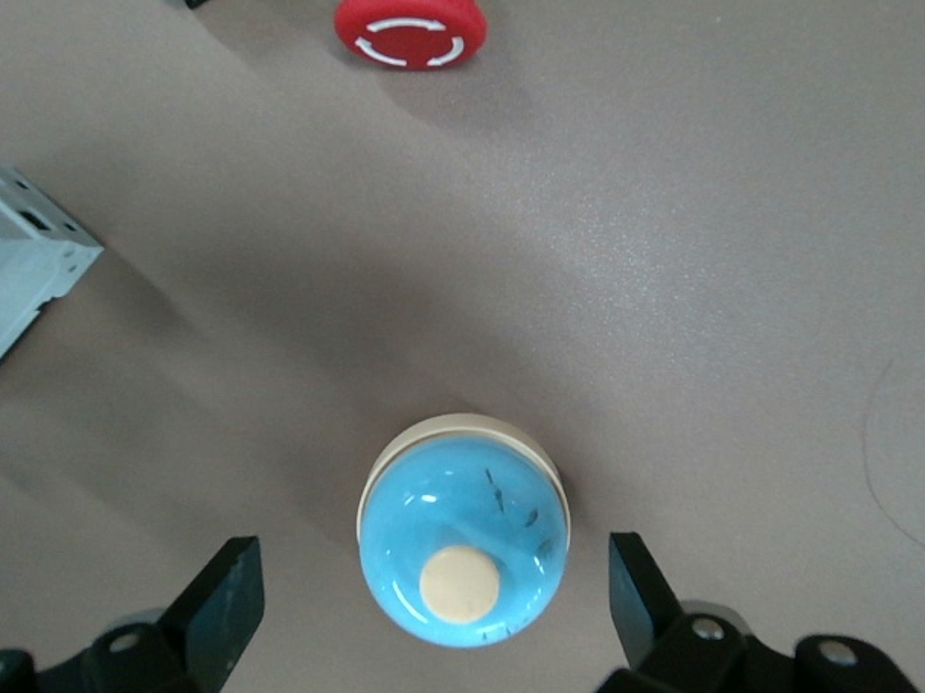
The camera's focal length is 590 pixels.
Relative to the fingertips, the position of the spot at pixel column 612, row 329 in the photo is higher.
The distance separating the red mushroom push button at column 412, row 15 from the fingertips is 13.6 centimeters.
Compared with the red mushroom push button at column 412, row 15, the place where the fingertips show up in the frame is lower.
